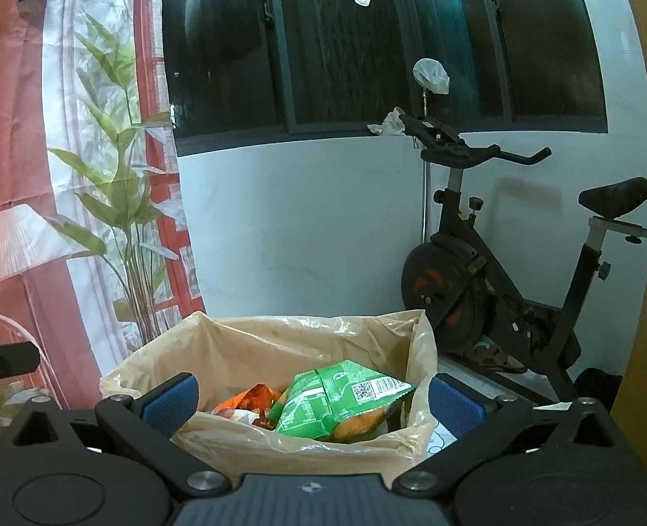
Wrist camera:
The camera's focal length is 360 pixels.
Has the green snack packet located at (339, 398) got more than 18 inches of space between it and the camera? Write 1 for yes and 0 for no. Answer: 0
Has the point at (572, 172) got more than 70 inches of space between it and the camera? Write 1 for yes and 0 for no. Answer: 0
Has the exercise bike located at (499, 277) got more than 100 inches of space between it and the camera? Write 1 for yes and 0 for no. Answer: 0
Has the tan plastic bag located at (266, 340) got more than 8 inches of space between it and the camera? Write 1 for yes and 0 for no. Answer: 1
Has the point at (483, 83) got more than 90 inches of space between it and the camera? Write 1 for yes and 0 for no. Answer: 0
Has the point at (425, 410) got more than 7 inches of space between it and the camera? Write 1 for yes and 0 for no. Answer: 1
